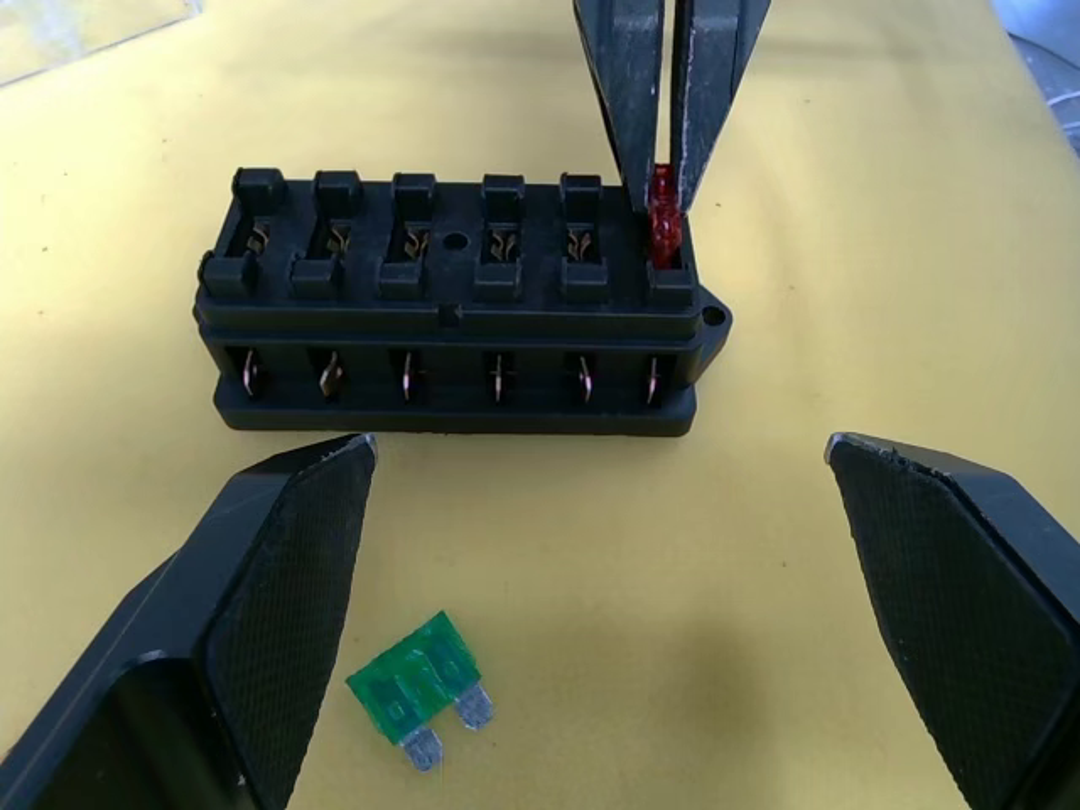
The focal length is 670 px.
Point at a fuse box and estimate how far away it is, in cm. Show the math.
Position in the image: (453, 304)
Endpoints: (196, 298), (726, 307)
Size in the image = √((726 − 196)² + (307 − 298)²) = 530 px
Real size ≈ 10.4 cm
Depth = focal length × real size / size in the image = 670 × 10.4 / 530 = 13.1 cm
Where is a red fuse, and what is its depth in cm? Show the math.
Position in the image: (664, 215)
Endpoints: (665, 164), (665, 267)
Size in the image = 267 − 164 = 103 px
Real size ≈ 2.0 cm
Depth = focal length × real size / size in the image = 670 × 2.0 / 103 = 13.0 cm
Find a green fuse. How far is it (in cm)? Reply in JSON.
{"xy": [422, 687], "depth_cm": 10.2}
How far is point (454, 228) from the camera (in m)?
0.131
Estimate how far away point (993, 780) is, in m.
0.065
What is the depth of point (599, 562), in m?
0.119
